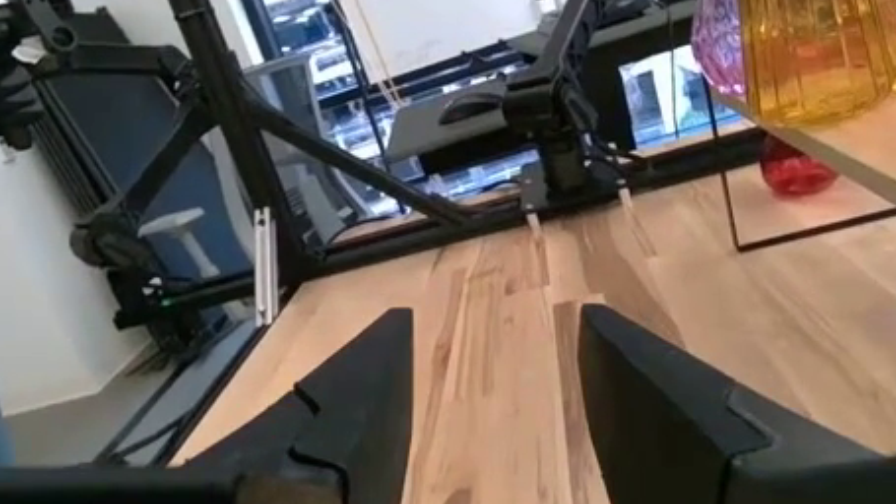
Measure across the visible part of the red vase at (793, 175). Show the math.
True span: about 6.0 cm
Edge pixels: (761, 157), (819, 190)
Span in the image = sqrt((819 - 761)^2 + (190 - 157)^2) = 67 px
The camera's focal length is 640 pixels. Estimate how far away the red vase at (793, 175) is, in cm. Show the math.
Depth = focal length * true span / span in the image = 640 * 6.0 / 67 = 57.3 cm
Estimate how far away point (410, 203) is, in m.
0.77
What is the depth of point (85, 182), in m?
2.94
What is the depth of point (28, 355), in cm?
302.6
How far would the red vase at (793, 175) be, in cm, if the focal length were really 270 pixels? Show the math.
Depth = focal length * true span / span in the image = 270 * 6.0 / 67 = 24.2 cm
